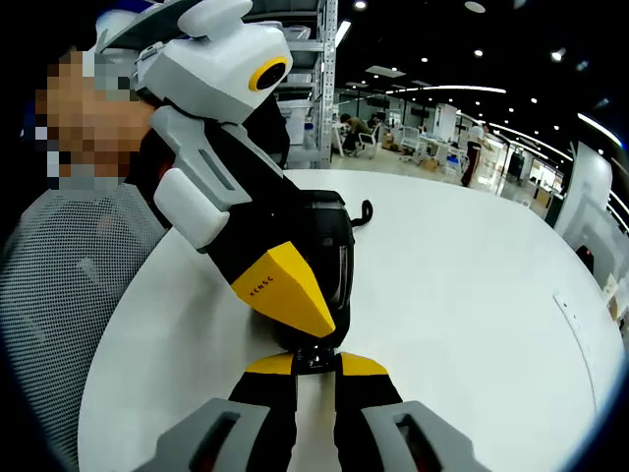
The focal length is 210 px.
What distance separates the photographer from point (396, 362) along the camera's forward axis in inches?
4.79

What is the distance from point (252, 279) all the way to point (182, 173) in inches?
1.99

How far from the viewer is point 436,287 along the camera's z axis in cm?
17.7

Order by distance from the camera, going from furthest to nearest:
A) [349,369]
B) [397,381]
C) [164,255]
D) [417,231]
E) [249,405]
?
[417,231] > [164,255] > [397,381] > [349,369] > [249,405]

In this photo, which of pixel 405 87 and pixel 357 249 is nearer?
pixel 357 249

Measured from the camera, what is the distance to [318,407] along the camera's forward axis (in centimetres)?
9.9

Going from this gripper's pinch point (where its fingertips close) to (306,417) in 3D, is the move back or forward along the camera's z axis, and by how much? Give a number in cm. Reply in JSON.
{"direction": "back", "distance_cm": 3.3}

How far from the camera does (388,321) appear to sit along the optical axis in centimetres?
15.0

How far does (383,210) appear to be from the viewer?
11.93 inches

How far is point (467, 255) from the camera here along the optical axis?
219mm

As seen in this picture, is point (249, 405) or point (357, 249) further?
point (357, 249)

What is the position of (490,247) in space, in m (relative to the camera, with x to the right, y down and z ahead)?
(0.264, -0.004, 0.236)

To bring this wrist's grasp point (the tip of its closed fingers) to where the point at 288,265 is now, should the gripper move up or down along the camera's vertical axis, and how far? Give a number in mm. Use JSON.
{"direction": "up", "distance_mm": 56}

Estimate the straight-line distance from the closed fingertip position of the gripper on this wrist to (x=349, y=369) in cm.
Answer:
4.4

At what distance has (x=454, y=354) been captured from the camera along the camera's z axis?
12.0 cm

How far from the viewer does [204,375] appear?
0.11 metres

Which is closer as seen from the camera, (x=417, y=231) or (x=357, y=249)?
(x=357, y=249)

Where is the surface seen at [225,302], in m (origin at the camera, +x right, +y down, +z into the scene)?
(-0.079, 0.045, 0.163)

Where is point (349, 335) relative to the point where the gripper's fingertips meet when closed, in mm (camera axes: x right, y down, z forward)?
(19, 1, 16)

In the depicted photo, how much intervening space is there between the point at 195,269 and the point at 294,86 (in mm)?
2175

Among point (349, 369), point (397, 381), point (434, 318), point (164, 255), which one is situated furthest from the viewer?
point (164, 255)

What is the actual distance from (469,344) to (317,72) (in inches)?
61.18

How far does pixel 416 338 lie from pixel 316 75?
1.57 metres

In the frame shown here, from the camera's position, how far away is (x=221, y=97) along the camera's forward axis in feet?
0.23

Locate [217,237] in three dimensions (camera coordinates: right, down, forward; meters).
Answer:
(-0.040, -0.005, 0.076)

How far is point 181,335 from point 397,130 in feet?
18.15

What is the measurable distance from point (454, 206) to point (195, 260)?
0.45 m
